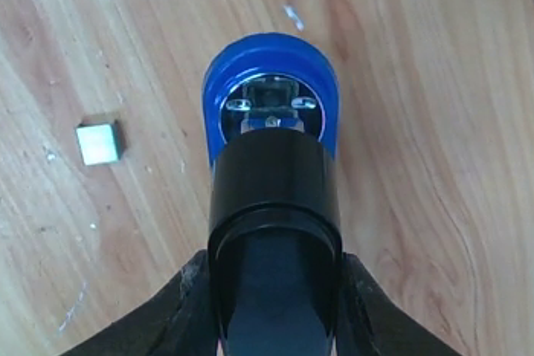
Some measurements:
1. gripper aperture needed for the small white box at (x=101, y=148) (centimetres)?
1.4
